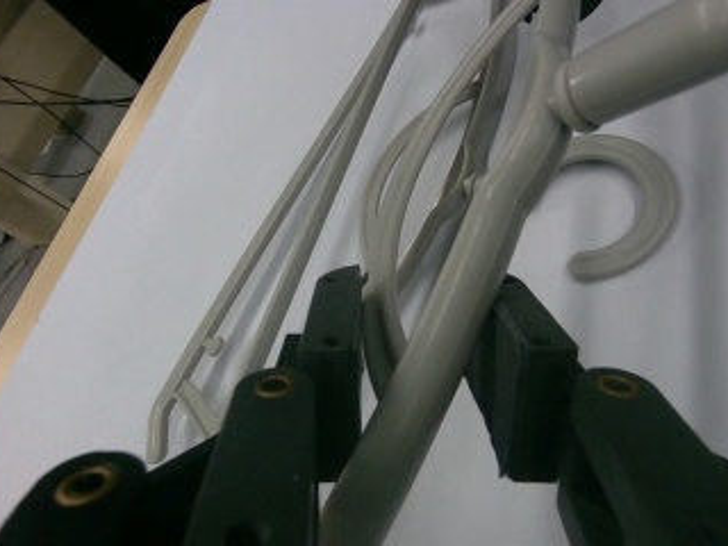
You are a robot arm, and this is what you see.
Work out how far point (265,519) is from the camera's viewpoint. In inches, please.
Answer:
It's roughly 2.0 inches from the lens.
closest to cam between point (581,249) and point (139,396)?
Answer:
It's point (581,249).
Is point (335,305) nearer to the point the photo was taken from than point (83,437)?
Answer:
yes
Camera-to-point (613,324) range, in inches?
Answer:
Maybe 7.0 inches.
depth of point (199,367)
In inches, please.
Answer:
Approximately 10.6 inches.
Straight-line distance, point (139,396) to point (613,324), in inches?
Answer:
They're about 9.7 inches apart.
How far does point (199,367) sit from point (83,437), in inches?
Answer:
I'd say 3.5 inches.
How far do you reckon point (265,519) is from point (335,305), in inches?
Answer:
About 1.8 inches.
